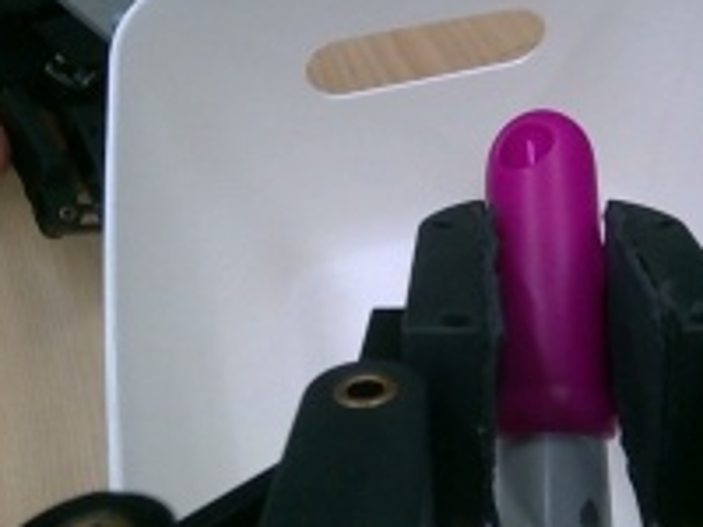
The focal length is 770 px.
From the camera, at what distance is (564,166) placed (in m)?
0.105

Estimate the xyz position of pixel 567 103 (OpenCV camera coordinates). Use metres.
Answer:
(0.083, -0.061, 0.281)

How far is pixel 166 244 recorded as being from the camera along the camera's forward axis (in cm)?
21.0

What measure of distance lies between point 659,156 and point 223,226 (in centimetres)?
16.2

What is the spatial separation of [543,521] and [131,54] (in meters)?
0.166

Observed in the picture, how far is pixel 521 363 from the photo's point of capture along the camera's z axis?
0.089 meters

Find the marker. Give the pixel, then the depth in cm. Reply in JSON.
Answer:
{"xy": [546, 265], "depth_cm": 9.4}

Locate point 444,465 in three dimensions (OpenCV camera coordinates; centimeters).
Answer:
(0.9, 1.9, 7.5)

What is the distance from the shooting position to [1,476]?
0.999 ft

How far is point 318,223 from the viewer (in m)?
0.308

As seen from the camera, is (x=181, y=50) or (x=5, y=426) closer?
(x=181, y=50)

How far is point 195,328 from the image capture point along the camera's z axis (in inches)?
8.66

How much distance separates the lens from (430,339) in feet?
0.232

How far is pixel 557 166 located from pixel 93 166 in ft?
0.758

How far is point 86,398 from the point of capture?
31.6cm

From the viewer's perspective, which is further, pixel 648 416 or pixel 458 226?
pixel 458 226

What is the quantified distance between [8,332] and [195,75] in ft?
0.524
